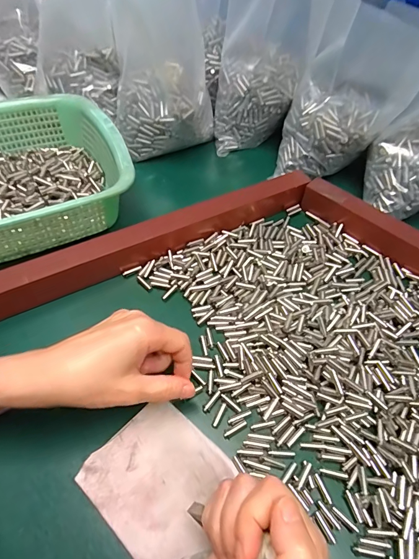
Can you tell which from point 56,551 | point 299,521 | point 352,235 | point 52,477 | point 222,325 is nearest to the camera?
point 299,521

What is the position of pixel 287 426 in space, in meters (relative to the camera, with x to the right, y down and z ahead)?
(0.065, 0.121, 0.292)

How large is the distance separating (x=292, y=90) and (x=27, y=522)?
52.7 centimetres

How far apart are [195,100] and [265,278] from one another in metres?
0.26

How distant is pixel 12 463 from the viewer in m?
0.27

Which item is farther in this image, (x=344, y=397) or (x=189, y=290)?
(x=189, y=290)

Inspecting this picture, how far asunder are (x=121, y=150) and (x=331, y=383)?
32.2 centimetres

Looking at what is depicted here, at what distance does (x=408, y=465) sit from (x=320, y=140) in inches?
14.05

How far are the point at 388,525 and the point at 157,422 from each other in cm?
18.6

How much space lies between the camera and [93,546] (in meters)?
0.25

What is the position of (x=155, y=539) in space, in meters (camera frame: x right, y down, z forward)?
(-0.037, 0.178, 0.247)

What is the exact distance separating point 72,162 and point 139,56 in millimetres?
194

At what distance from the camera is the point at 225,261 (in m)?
0.40

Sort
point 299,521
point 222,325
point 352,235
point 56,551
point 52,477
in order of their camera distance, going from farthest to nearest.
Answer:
point 352,235 → point 222,325 → point 52,477 → point 56,551 → point 299,521

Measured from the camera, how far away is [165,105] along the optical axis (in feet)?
1.48

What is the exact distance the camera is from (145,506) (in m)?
0.26

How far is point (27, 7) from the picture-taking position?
0.52 m

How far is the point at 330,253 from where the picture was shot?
15.90 inches

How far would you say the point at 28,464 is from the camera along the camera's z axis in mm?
275

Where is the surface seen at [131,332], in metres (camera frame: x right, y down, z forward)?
(-0.056, 0.038, 0.256)

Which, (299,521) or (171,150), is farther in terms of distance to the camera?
(171,150)

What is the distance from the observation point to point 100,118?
0.43 metres

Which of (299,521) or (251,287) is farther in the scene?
(251,287)
